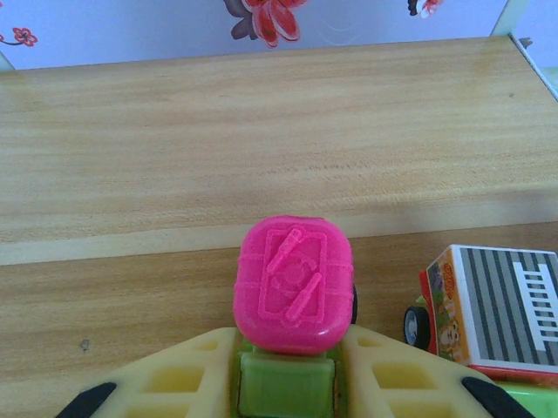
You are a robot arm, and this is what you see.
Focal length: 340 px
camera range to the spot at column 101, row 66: 185 mm
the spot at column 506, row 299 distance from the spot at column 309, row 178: 83 mm
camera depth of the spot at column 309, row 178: 142 mm
